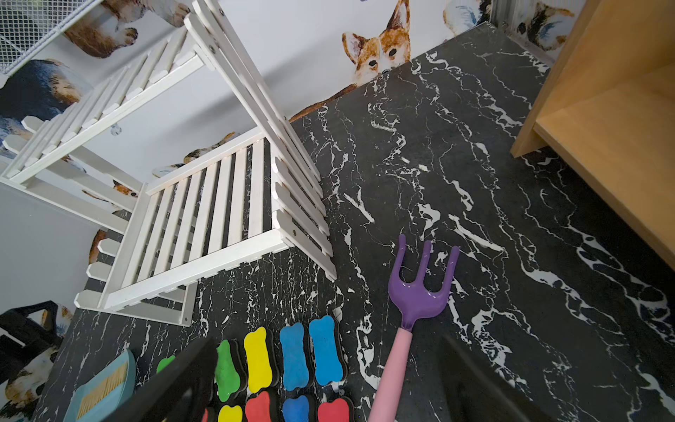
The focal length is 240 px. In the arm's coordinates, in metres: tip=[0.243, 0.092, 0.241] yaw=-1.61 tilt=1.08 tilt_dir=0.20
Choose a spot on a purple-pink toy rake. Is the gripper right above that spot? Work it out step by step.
Purple-pink toy rake: pixel (418, 302)
Spot straight below the gripper: (406, 366)
Gap right in the picture ≈ 0.024 m
Gap up in the picture ≈ 0.063 m
Picture right, in the arm's axes = (cos(yaw), sin(yaw)) = (cos(-1.61), sin(-1.61)) = (-0.039, -0.999)
Picture up, in the arm's axes = (-sin(yaw), cos(yaw)) = (0.999, -0.039)
Move = gap right × picture right + gap up × picture up = 0.024 × (-0.039, -0.999) + 0.063 × (0.999, -0.039) = (0.062, -0.026) m
New position = tip + move = (0.243, 0.092) + (0.062, -0.026) = (0.305, 0.066) m
Distance to move = √(0.062² + (-0.026)²) = 0.067 m
Lined up (within 0.02 m)? 0.067 ≥ 0.02, so no
